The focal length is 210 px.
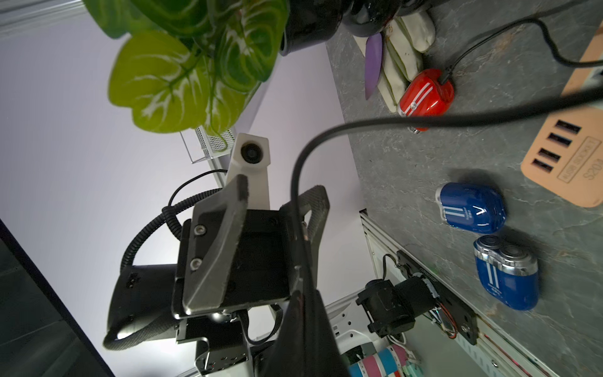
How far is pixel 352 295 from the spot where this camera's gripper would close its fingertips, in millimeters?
795

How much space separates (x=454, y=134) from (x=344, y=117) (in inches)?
13.54

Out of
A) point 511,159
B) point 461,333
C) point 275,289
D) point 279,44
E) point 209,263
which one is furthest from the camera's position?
point 461,333

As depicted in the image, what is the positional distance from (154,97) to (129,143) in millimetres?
614

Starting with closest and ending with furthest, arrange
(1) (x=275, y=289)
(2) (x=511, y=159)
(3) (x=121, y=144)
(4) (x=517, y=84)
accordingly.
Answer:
(1) (x=275, y=289)
(4) (x=517, y=84)
(2) (x=511, y=159)
(3) (x=121, y=144)

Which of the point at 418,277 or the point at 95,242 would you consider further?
the point at 95,242

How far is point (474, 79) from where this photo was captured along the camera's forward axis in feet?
0.714

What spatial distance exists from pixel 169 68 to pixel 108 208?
2.276ft

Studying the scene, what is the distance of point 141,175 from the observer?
58.0cm

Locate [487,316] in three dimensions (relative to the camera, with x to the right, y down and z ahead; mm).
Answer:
(275, 184, 313)

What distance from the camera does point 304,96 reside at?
60.2 centimetres

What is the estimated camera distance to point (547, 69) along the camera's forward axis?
0.534 feet

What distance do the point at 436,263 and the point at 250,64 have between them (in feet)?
1.449

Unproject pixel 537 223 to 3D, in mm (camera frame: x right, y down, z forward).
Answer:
(230, 37, 207)

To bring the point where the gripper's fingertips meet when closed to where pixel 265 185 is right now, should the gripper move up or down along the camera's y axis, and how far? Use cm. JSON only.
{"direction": "up", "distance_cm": 4.9}

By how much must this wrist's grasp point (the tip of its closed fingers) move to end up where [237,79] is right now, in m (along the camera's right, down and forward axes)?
(-0.033, -0.098, 0.009)

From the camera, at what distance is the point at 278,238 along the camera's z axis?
0.169 meters

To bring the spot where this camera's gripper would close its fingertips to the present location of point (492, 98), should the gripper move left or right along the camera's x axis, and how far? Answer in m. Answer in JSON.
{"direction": "right", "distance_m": 0.186}

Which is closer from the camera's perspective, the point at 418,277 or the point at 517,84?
the point at 517,84

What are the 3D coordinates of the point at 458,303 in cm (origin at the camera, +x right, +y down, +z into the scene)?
(26.5, 19.1, 36.0)

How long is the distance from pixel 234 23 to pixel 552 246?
0.320 m

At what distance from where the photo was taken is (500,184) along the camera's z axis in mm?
230

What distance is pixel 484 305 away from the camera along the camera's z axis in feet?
1.021

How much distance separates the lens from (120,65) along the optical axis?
8.3cm

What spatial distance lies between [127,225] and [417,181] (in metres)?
0.747

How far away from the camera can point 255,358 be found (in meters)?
0.248
